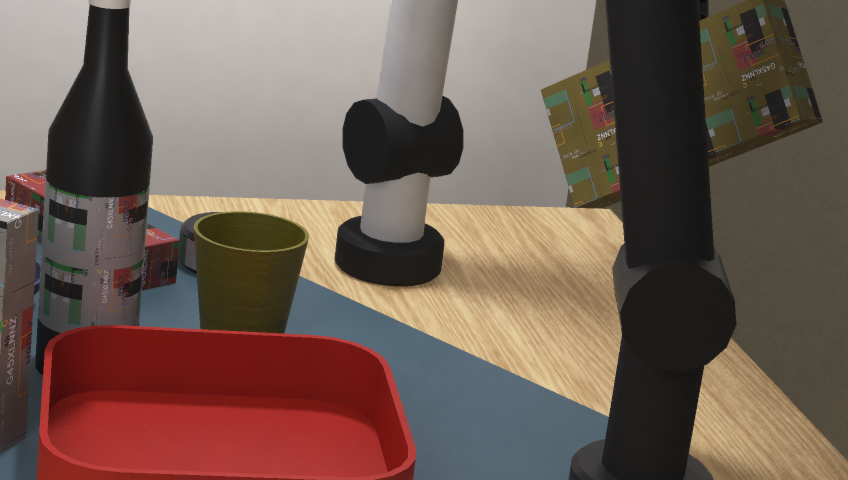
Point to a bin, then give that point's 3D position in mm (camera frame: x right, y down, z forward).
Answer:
(218, 407), at (-152, 124, 1510)

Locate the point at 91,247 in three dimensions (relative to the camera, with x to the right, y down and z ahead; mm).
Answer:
(-242, 5, 1486)

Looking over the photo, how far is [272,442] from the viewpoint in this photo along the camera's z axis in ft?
4.806

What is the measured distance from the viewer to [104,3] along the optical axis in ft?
4.751

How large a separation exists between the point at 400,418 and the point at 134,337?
225mm

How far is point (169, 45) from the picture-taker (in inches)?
81.28

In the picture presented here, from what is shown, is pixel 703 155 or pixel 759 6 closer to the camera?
pixel 703 155

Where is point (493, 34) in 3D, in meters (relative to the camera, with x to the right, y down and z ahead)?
(0.073, -0.216, 2.144)

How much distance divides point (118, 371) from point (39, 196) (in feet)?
1.089

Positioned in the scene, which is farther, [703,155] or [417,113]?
[417,113]

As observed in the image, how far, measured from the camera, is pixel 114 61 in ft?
4.802

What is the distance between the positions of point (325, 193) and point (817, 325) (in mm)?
1612

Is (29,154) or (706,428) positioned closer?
(706,428)

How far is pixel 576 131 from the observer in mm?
1510

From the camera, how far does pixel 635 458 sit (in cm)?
139.3

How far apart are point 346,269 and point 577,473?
17.73 inches

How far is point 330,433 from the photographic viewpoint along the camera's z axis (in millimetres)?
1490

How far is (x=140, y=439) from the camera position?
1445 mm
